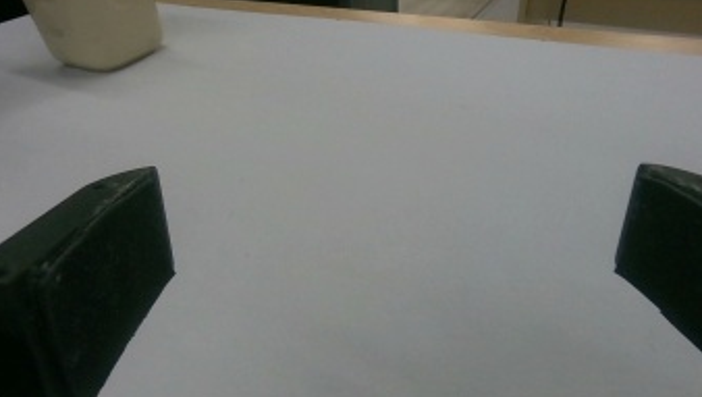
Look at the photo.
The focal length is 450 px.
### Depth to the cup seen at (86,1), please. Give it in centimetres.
35.5 centimetres

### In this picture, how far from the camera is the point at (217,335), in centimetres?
17.5 centimetres

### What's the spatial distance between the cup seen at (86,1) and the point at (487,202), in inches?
13.6 inches

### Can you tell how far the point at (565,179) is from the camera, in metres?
0.229 metres

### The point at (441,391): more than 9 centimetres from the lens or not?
yes

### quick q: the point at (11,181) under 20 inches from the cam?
yes

